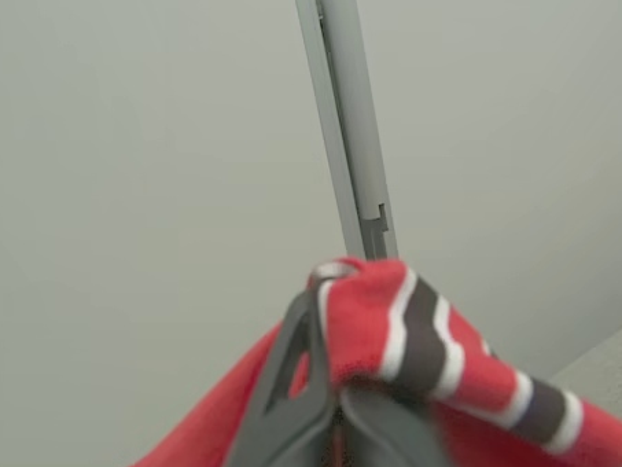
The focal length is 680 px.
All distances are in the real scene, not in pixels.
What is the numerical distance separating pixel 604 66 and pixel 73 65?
79.3cm

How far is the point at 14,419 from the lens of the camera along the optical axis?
587 millimetres

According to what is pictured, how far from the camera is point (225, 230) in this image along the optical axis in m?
0.693

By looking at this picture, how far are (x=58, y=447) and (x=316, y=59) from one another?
0.467 meters

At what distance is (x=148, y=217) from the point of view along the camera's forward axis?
0.645 metres

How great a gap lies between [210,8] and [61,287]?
0.979 feet

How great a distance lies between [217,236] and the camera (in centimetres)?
68.8

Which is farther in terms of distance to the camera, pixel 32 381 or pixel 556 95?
pixel 556 95

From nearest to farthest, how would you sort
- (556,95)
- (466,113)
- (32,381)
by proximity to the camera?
1. (32,381)
2. (466,113)
3. (556,95)

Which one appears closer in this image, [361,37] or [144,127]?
[144,127]

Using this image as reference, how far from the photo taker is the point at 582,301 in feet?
3.495

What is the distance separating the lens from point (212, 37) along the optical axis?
2.187 feet

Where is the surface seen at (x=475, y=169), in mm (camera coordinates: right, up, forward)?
(221, 85, 889)

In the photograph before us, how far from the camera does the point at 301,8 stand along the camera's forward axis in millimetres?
722

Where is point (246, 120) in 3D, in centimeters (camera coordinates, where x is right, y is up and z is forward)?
(-6.4, 11.5, 69.6)

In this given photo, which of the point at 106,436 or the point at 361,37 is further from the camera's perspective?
the point at 361,37

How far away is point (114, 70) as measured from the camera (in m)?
0.616

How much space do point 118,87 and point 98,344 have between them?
0.234 metres

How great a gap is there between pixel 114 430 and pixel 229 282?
0.593 ft

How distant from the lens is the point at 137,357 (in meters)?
0.648

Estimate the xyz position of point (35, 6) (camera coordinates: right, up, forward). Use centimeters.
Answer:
(-22.6, 18.7, 57.3)

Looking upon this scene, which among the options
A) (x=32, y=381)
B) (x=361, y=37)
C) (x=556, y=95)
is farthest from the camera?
(x=556, y=95)

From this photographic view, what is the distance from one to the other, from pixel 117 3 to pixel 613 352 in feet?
1.881
